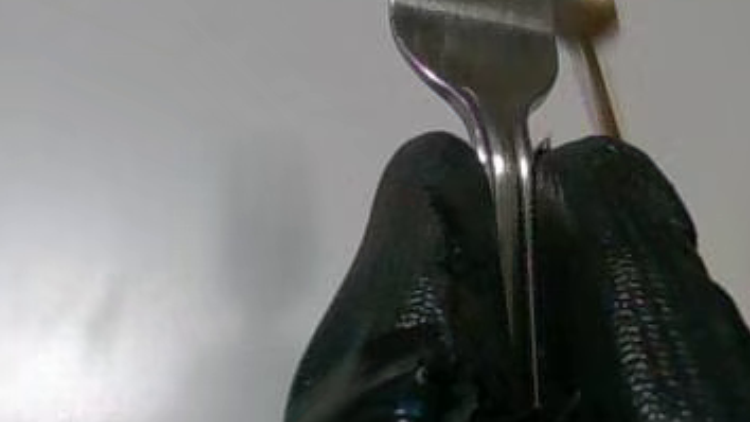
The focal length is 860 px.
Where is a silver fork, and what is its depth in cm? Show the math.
Pixel: (471, 9)
Endpoints: (404, 56), (555, 62)
Apparent size = sqrt((555 - 404)**2 + (62 - 56)**2) = 151 px
Real size ~ 2.0 cm
Depth = focal length * real size / apparent size = 860 * 2.0 / 151 = 11.4 cm
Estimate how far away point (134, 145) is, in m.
0.281
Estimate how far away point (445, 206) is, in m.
0.079
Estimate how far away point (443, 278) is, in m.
0.069
